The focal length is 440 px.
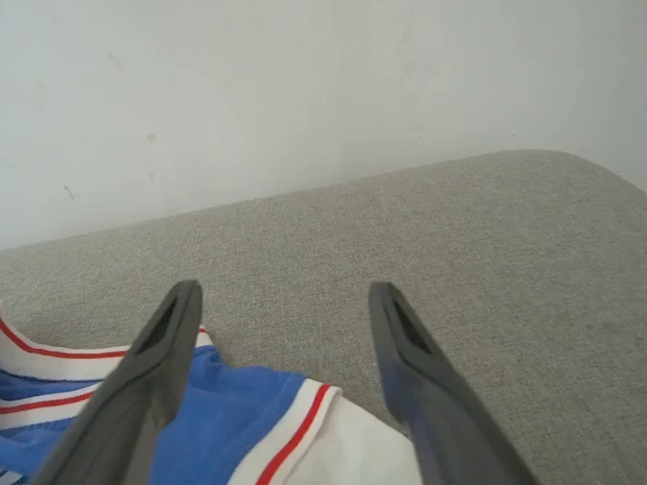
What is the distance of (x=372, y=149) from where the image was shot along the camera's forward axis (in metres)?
0.538

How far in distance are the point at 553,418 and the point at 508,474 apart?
17.6 cm

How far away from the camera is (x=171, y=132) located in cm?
49.0

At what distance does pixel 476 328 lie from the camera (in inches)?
10.16

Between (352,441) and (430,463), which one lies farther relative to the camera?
(352,441)

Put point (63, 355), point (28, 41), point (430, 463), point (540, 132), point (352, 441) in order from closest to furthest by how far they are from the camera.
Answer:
point (430, 463) → point (352, 441) → point (63, 355) → point (28, 41) → point (540, 132)

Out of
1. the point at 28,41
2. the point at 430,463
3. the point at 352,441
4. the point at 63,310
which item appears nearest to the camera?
the point at 430,463

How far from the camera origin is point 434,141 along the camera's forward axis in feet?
1.783

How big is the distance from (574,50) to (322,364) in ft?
1.536

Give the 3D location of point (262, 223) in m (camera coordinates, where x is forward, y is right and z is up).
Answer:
(0.378, -0.054, 0.016)

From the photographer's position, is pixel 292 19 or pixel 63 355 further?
pixel 292 19

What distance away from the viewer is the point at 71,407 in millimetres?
218

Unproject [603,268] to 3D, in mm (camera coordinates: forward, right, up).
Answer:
(294, 179, -17)

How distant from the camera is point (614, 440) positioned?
8.02 inches

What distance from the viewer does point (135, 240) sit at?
383 mm

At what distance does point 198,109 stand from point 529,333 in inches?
15.51

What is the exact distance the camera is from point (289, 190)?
21.83 inches

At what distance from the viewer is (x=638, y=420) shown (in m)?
0.211

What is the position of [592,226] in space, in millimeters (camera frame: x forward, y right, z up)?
(335, 195, 12)

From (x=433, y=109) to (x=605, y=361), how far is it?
13.99 inches

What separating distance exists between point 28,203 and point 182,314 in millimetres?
547

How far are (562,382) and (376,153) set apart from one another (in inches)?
14.37

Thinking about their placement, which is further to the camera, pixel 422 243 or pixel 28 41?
pixel 28 41
